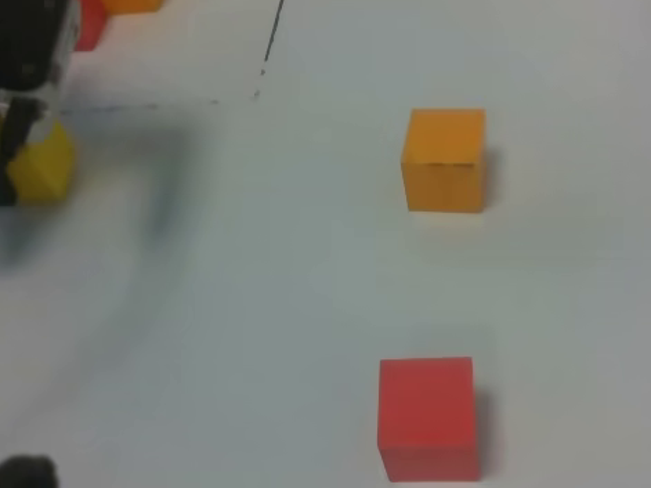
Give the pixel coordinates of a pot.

pot not found

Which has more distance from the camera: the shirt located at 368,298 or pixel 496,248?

not in this picture

